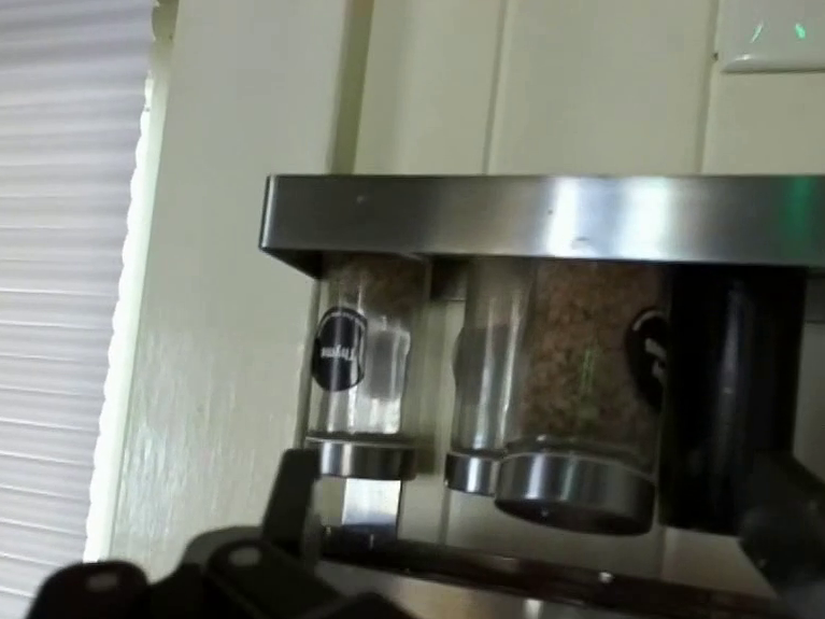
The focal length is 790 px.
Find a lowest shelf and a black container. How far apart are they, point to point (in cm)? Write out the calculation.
Lowest shelf: pixel (460, 222), depth ≈ 24.4 cm
Black container: pixel (730, 355), depth ≈ 24.0 cm
Difference across the image ≈ 9.2 cm
Depth difference = 24.4 - 24.0 = 0.4 cm
Total distance = sqrt(difference across the image^2 + depth difference^2) = sqrt(9.2^2 + 0.4^2) = 9.2 cm
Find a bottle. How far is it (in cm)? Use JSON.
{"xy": [589, 367], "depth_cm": 22.7}
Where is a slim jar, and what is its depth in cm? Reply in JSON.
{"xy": [486, 367], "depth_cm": 27.7}
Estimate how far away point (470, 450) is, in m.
0.28
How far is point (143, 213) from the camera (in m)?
0.49
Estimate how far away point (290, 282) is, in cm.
33.9
